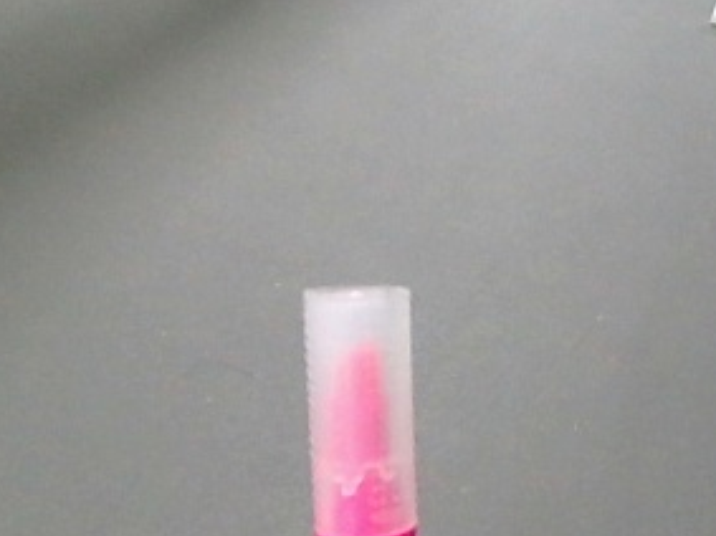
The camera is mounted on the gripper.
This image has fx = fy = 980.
Prompt: Work out how far the surface at (21,249) is from the camera's viewpoint.
Response: 46.8 cm

Prompt: Is the surface at (140,532) further back in the scene than the surface at (454,236)? True or false?
Response: False

Prompt: What distance is the surface at (535,203) from the camera at?
Response: 53.3 cm

Prompt: Depth estimate for the surface at (168,312), please.
Response: 43.9 cm

Prompt: distance camera the surface at (72,284)
Response: 45.0 cm

Prompt: Where along the depth axis is the surface at (527,405), counting from the camera?
Response: 40.7 cm

Prompt: I'd like to know the distance between the surface at (140,532) and the surface at (527,405).
Response: 16.5 cm

